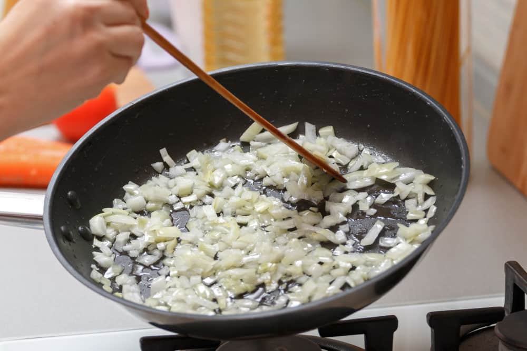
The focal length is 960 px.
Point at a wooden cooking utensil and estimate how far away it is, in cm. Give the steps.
Pixel: (237, 101)
Opposite edges: (143, 27), (345, 181)
Apparent size = sqrt((345 - 143)^2 + (181 - 27)^2) = 254 px
Physical size: about 15.8 cm
Depth = focal length * physical size / apparent size = 960 * 15.8 / 254 = 59.7 cm
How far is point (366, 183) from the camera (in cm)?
66.1
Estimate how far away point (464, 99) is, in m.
0.868
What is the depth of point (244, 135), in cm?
71.7
